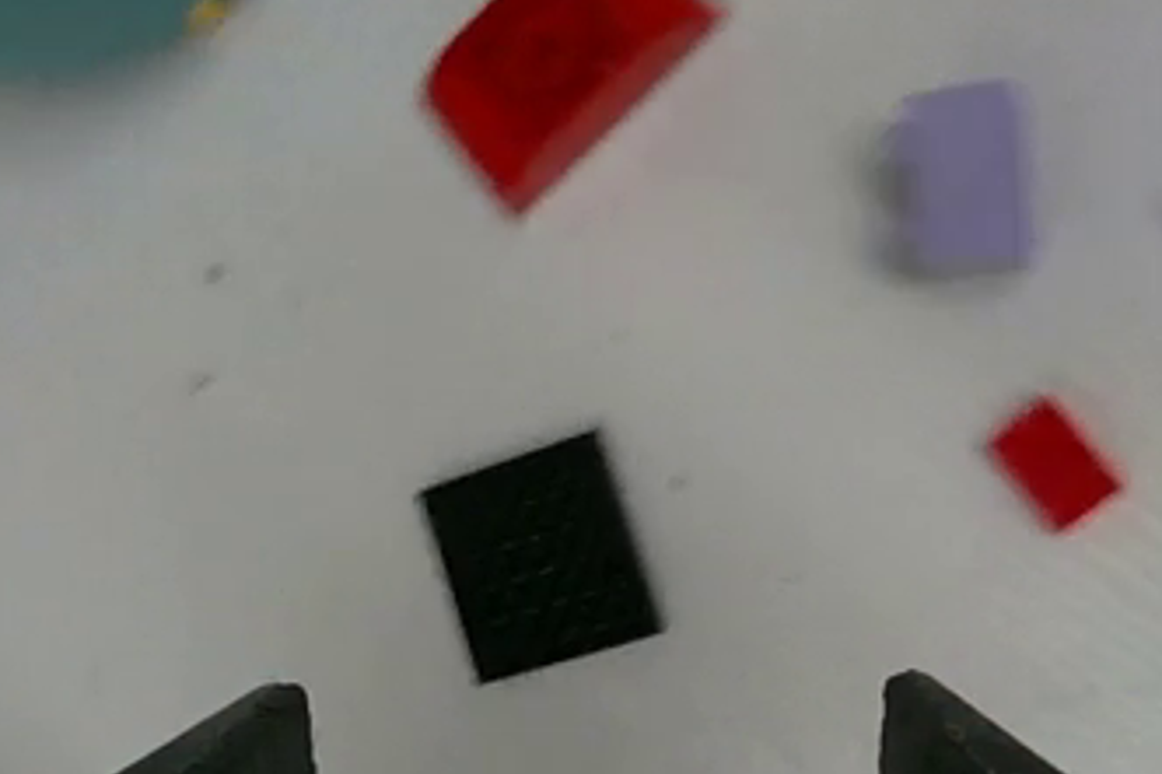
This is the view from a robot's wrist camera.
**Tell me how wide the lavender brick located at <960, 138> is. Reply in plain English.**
Around 0.8 in, I'd say.

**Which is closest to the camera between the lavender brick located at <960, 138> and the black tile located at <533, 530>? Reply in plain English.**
Pretty sure it's the lavender brick.

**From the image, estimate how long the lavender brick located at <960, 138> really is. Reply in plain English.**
It's about 1.3 in long.

